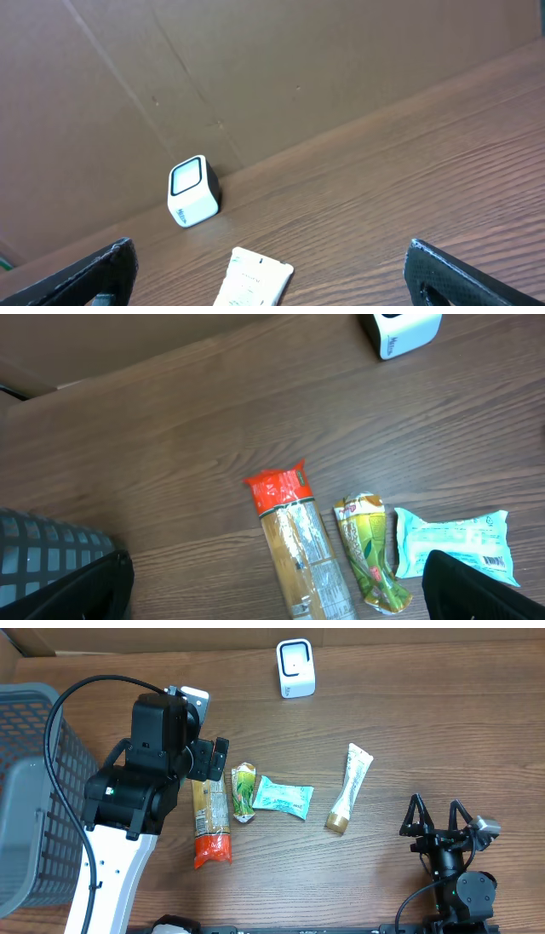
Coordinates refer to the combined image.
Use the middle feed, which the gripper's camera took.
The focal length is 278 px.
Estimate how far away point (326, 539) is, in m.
0.362
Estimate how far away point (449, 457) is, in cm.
38.0
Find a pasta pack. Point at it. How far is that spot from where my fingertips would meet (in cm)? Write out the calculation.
Where the fingertips would meet: at (270, 565), depth ≈ 9.5 cm
Pasta pack: at (297, 552), depth ≈ 35.1 cm
Ahead = object depth - fingertip depth = 35.1 - 9.5 = 25.6 cm
Right of the fingertips ≈ 3.1 cm
Down from the fingertips ≈ 7.3 cm
Distance = √(ahead² + right² + down²) = √(25.6² + 3.1² + 7.3²) = 26.8 cm
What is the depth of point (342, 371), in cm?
45.5
